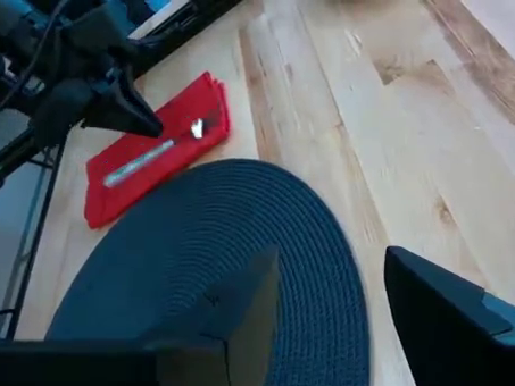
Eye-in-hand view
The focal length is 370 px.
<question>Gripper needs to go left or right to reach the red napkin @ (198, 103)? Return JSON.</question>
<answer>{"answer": "left"}</answer>
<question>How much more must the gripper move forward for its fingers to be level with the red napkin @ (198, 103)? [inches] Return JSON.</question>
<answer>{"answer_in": 15.1}</answer>
